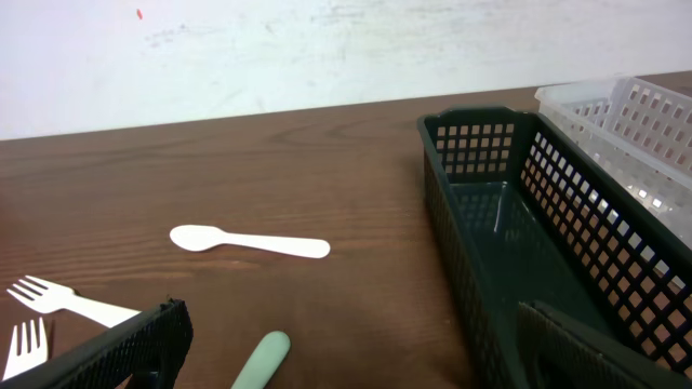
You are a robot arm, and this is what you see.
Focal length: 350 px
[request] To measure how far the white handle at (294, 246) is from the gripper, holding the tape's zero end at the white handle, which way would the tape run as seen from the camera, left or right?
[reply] right
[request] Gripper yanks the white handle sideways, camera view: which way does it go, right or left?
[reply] right
